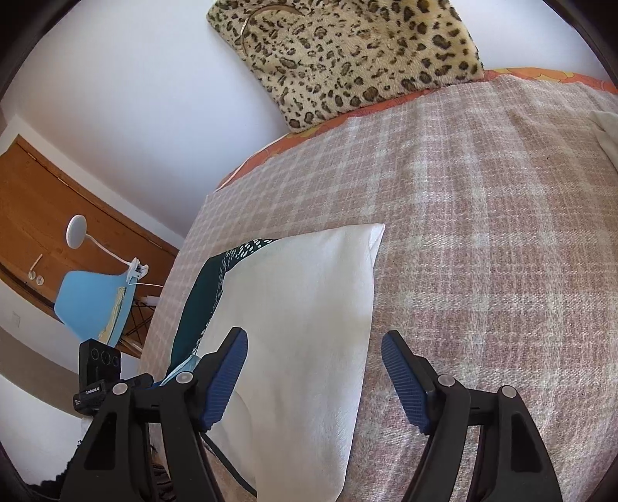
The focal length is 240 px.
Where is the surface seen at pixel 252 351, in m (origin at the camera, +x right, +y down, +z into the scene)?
(-0.049, 0.072, 0.185)

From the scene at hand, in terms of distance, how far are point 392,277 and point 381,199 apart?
0.07 meters

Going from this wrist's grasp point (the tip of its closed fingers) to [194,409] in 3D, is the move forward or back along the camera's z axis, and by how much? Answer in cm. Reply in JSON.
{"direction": "back", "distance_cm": 6.9}

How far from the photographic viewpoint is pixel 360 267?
16.2 cm

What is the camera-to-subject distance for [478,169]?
0.437ft

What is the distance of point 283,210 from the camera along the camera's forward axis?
279 millimetres

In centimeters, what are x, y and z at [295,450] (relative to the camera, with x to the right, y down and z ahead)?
(-1.0, 12.1, 12.2)

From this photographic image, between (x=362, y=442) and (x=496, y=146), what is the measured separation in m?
0.23

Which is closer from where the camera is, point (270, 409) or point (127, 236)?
point (270, 409)

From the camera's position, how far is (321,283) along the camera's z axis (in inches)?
6.82

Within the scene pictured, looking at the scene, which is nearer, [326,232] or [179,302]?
[326,232]

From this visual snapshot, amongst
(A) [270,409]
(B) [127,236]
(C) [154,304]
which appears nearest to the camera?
(A) [270,409]

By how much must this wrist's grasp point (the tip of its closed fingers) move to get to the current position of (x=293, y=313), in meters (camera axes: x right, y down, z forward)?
(-0.014, -0.001, 0.048)

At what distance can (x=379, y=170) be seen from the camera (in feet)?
0.67

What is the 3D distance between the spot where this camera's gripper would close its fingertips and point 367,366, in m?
0.04

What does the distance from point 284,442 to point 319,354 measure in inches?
2.75

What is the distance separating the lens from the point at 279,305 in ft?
0.62

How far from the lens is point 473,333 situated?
0.10 meters

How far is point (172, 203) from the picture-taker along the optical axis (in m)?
1.07

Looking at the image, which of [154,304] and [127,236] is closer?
[154,304]

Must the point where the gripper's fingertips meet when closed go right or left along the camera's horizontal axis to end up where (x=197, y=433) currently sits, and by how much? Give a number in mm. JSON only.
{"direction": "left", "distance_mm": 35}

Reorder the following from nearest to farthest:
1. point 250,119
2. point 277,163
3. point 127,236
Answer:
point 277,163
point 250,119
point 127,236

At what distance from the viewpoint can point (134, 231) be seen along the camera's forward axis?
4.342 feet

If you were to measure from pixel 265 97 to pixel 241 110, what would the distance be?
0.266 ft

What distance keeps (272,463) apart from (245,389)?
0.07 meters

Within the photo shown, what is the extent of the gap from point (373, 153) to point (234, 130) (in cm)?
48.5

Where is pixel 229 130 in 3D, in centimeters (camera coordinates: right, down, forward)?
(-22.2, -37.2, 54.4)
